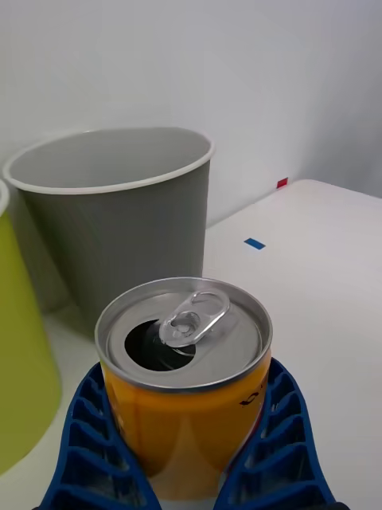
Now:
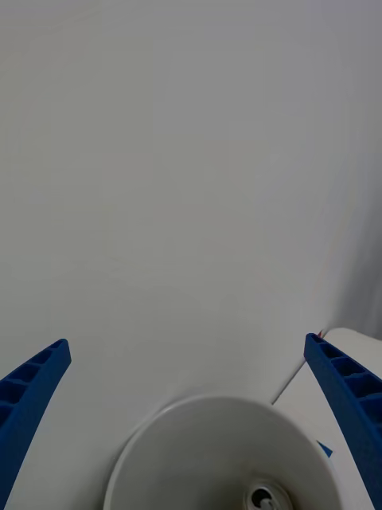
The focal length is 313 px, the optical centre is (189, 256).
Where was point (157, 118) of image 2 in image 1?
out of view
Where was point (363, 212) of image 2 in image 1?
[342, 44]
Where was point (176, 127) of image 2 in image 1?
out of view
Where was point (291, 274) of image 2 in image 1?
[241, 66]
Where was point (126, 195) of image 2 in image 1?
out of view
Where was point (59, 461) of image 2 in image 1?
out of view
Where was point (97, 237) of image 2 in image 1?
out of view
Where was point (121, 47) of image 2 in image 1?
out of view
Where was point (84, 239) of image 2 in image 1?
out of view
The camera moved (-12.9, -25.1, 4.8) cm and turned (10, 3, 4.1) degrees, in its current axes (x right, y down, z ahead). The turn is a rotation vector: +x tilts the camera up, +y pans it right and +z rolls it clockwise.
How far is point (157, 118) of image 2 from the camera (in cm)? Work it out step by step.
Match in image 1: out of view, so can't triangulate
Depth by eye ~ 24.2 cm
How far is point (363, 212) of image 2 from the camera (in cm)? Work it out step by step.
Match in image 1: (342, 44)
Lens distortion: small
With the camera's turn undone = (342, 44) rotated by (-10, -3, -4.1) degrees = (297, 111)
Shift in y = 111 - 212 = -101 px
Pixels from centre = 111 - 256 = -145 px
Depth = (focal length * move down - pixels from centre * move ahead) / shift = (313 * (-25.1) - (-145) * 4.8) / (-101) = (-7856.3 - (-696)) / (-101) = -7160.3 / (-101) = 70.9 cm
